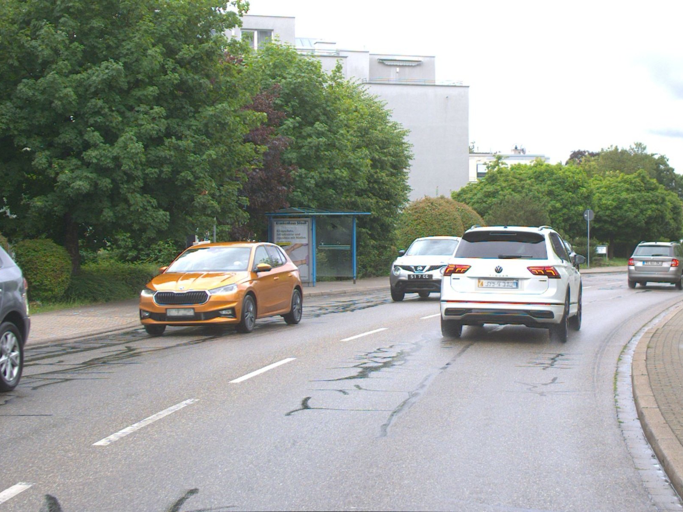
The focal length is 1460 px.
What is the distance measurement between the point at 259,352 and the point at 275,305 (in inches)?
194

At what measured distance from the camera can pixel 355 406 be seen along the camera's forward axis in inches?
516

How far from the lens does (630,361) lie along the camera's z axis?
18.5 m

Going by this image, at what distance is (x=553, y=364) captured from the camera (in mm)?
17898

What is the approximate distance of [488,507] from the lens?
830 cm

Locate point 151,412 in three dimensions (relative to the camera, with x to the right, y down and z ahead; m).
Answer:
(-1.62, 1.32, 12.41)

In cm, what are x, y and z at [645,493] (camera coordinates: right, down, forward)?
(185, 143, 891)

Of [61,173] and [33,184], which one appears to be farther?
[33,184]

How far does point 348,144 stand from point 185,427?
3702 centimetres

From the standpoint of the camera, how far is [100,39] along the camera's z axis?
1274 inches

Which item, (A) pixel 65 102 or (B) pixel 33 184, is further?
(B) pixel 33 184

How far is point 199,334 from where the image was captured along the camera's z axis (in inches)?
907

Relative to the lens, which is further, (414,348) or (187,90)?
(187,90)

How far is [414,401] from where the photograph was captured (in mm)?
13630

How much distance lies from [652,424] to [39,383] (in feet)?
19.2

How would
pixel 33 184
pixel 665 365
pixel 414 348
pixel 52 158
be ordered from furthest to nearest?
1. pixel 33 184
2. pixel 52 158
3. pixel 414 348
4. pixel 665 365

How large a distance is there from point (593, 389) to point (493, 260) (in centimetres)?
515

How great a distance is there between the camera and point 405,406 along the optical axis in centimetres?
1310

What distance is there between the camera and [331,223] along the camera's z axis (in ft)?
175

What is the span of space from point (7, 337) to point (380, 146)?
41.2m

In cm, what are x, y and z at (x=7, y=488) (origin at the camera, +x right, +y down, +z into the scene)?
(-197, 137, 863)

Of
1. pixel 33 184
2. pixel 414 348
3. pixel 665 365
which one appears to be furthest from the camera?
pixel 33 184

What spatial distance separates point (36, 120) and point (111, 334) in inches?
382
